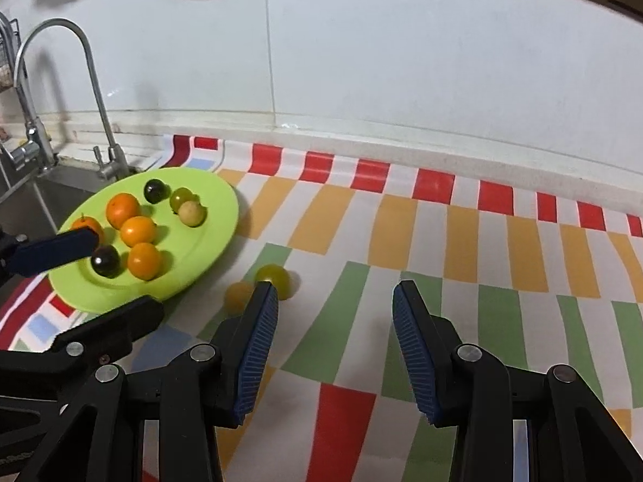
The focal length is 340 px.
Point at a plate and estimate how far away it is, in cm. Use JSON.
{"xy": [189, 251], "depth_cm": 28.4}
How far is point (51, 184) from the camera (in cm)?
43.8
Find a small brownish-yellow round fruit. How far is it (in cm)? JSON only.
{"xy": [268, 271], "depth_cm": 24.9}
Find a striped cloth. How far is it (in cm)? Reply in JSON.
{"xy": [540, 278], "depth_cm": 26.2}
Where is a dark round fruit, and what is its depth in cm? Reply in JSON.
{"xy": [105, 263], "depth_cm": 24.4}
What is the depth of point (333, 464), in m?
0.149
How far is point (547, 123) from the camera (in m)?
0.318
